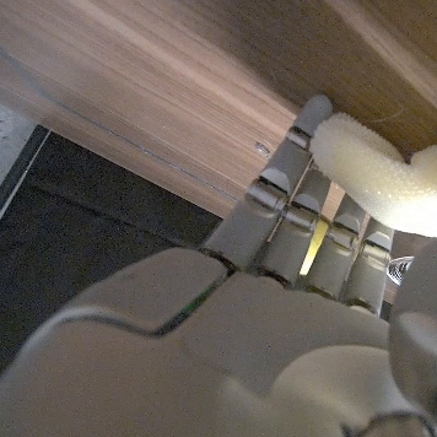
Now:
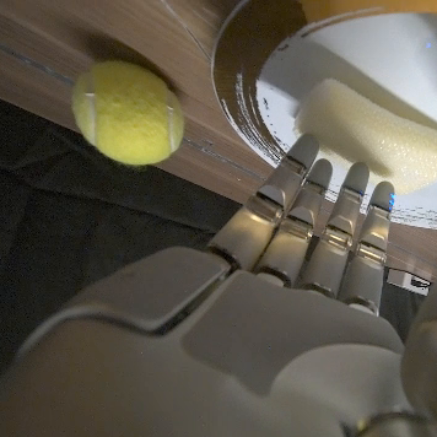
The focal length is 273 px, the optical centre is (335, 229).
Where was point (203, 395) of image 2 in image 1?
on the gripper
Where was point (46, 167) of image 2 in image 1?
hidden
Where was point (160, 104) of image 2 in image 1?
hidden
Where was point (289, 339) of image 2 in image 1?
on the gripper
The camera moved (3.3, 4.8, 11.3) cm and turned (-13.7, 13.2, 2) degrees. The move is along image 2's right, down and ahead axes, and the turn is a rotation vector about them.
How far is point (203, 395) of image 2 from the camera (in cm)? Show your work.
Match in image 1: it moves with the camera, so can't triangulate
Estimated depth ≈ 5.0 cm
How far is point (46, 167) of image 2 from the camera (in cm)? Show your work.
Match in image 1: hidden, so can't triangulate
Estimated depth ≈ 43.9 cm
